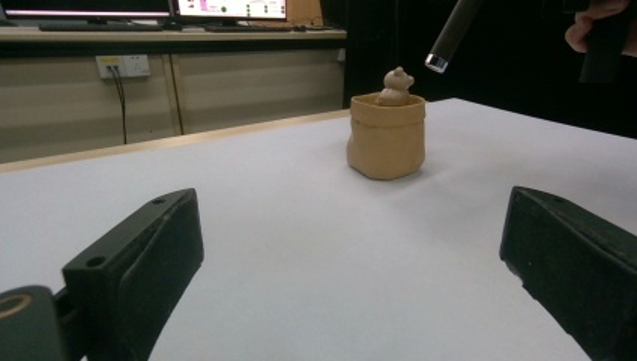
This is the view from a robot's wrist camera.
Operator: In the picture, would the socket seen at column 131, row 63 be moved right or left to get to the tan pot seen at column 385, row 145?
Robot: right
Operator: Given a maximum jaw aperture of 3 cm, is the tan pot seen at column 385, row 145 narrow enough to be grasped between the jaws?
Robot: No.
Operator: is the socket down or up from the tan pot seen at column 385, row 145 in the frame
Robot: up
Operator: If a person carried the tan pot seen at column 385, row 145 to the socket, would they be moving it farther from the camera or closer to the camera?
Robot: farther
